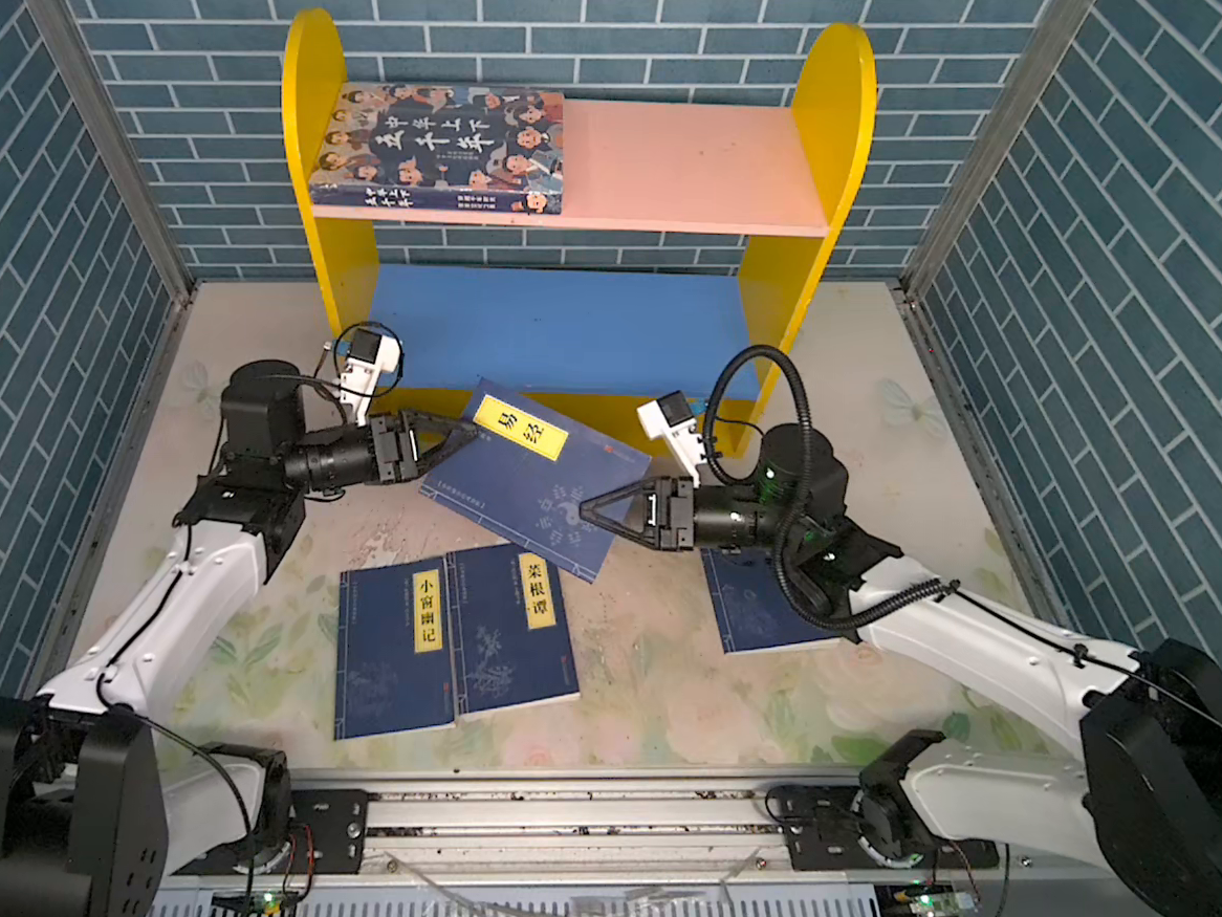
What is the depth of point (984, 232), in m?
1.117
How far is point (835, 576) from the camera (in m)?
0.616
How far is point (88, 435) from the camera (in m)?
1.019
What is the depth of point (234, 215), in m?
1.189
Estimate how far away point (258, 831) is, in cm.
64.7
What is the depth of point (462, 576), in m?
0.916
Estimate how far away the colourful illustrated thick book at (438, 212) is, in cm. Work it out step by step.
True span ≈ 23.3 cm
Edge pixels: (314, 208), (561, 215)
Span in the image = sqrt((561 - 314)^2 + (215 - 208)^2) = 247 px
Focal length ≈ 770 px
Distance from the camera = focal length * true span / span in the image = 770 * 23.3 / 247 = 72.6 cm
